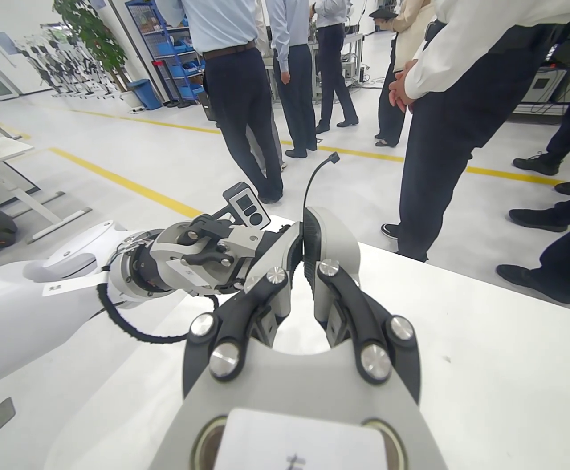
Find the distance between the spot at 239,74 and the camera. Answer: 1060 millimeters from the camera.
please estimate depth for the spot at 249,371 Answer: That's 56 millimeters.
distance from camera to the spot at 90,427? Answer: Roughly 317 millimeters from the viewpoint.
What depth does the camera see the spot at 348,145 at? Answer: Roughly 2399 millimeters.
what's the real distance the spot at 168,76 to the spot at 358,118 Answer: Around 3963 millimeters, point to point.
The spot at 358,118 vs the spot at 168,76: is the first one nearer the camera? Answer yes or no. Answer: Yes.
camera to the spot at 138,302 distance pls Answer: That's 221 millimeters.
